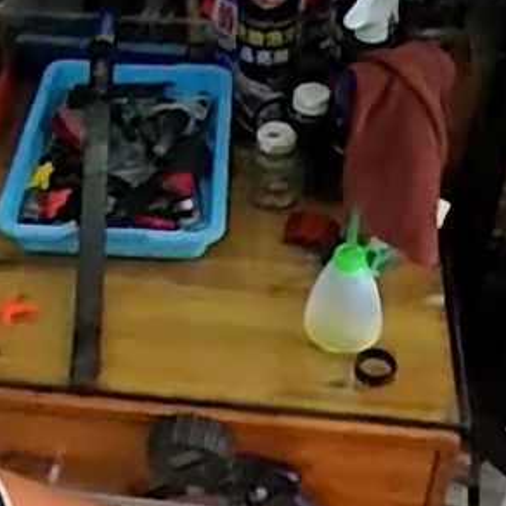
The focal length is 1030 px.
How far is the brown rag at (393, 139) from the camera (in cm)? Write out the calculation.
Edge pixels: (433, 40), (410, 260)
Physical size ≈ 20.7 cm
Apparent size = √((433 − 410)² + (260 − 40)²) = 221 px
Distance from the camera = focal length × physical size / apparent size = 1030 × 20.7 / 221 = 96.5 cm
